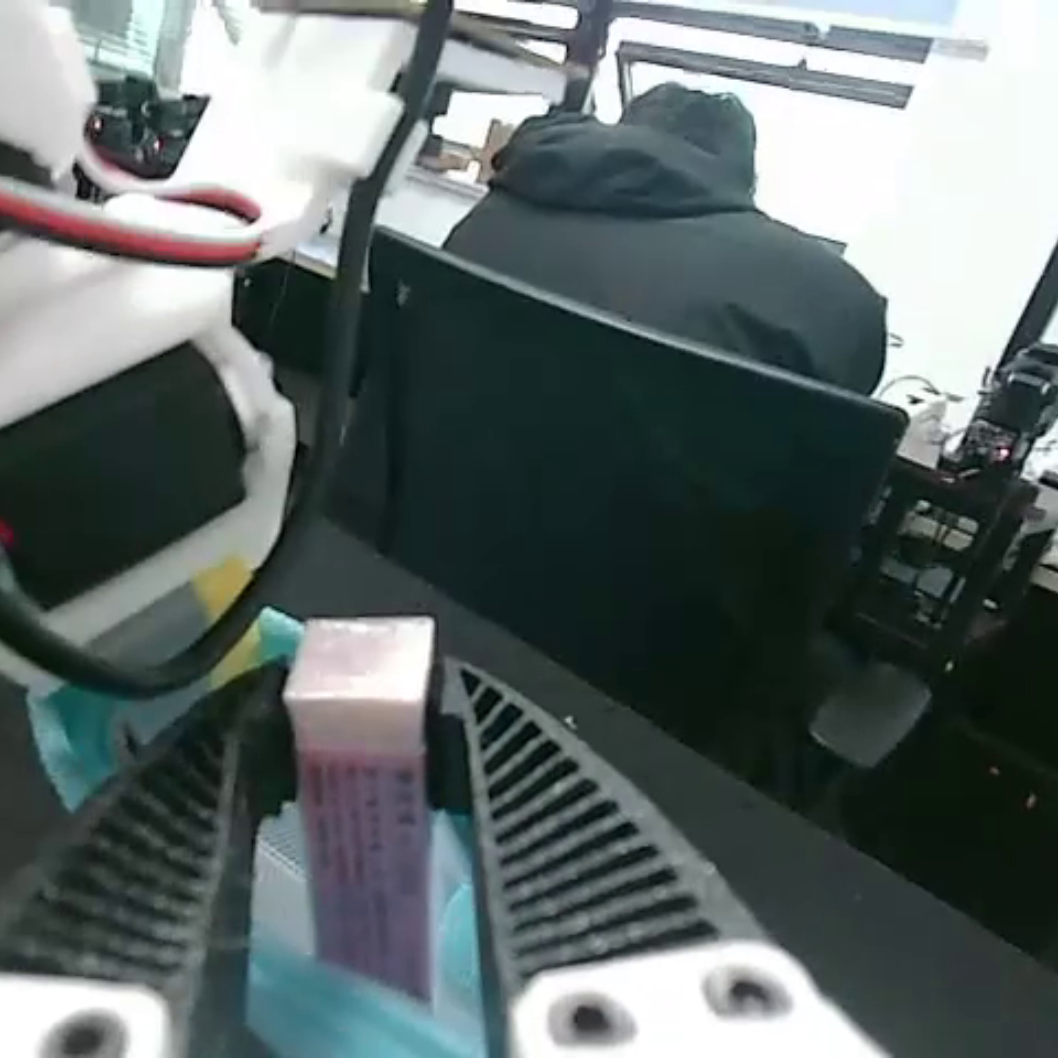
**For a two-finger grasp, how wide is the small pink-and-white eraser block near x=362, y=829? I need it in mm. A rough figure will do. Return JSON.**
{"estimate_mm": 16}

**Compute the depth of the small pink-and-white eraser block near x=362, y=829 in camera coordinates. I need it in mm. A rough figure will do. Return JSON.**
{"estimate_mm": 128}

